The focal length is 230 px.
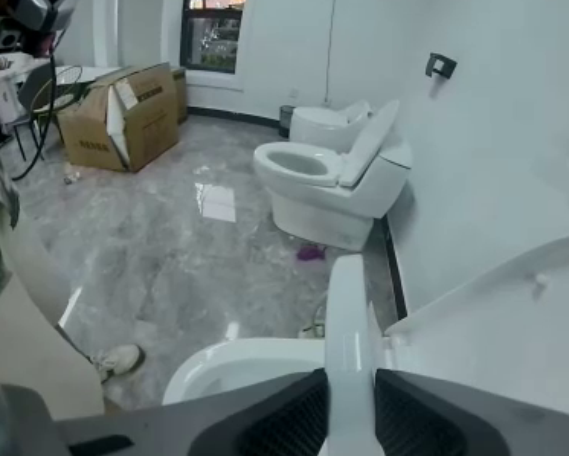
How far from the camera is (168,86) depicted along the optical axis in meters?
1.676

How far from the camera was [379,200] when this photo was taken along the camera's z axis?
1.047 metres

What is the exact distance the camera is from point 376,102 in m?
2.097

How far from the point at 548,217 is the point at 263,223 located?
1359 millimetres

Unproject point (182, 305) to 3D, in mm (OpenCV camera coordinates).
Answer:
(-478, 336, 1029)

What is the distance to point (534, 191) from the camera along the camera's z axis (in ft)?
1.284

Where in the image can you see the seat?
[347,353]

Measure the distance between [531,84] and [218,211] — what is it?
5.329 feet

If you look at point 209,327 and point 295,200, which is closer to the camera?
point 209,327

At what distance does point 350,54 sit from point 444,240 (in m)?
2.027

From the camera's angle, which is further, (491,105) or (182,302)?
(182,302)

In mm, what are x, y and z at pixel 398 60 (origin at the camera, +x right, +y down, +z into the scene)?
(939, -1613, 1766)

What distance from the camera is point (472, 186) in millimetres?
678

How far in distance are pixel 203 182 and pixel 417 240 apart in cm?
146.5

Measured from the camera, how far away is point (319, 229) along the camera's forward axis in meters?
1.332

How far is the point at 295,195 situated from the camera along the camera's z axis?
47.05 inches

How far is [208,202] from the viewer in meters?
1.554

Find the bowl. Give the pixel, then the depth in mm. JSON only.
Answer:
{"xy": [220, 368], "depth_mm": 477}

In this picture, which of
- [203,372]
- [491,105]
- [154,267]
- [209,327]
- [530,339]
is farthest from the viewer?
[154,267]
